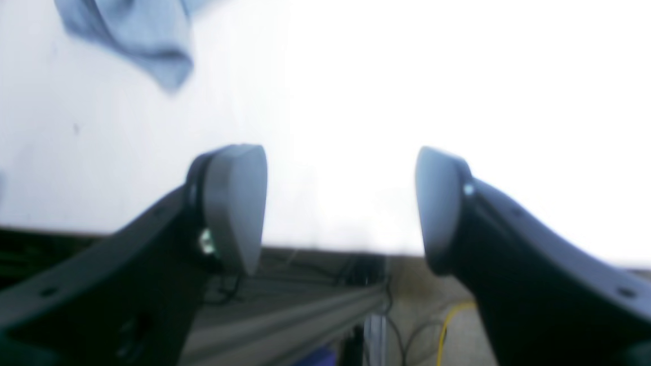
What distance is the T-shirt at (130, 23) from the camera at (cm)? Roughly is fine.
34 cm
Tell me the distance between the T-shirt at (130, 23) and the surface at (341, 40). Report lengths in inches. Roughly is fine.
10 in
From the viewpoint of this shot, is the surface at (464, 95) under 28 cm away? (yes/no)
yes
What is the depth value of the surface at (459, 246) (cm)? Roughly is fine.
8 cm
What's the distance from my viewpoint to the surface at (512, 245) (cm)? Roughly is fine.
6 cm
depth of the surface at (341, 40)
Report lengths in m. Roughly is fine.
0.24 m
